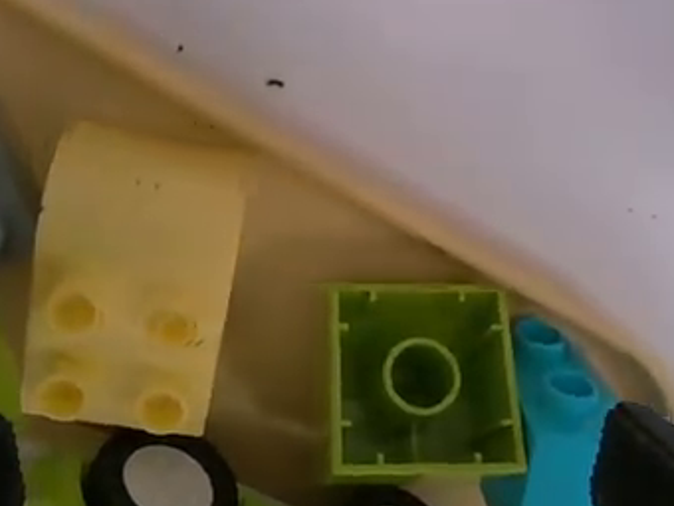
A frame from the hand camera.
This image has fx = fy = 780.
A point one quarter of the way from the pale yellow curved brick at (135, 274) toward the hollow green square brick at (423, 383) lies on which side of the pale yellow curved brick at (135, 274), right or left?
Right.
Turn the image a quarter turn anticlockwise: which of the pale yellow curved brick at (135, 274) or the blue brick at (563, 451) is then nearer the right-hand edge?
The blue brick.
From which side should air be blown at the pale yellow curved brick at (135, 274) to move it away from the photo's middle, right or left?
Right.
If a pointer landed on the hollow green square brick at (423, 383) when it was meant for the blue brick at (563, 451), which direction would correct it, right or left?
Right.
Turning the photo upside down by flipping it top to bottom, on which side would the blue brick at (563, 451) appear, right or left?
Right.
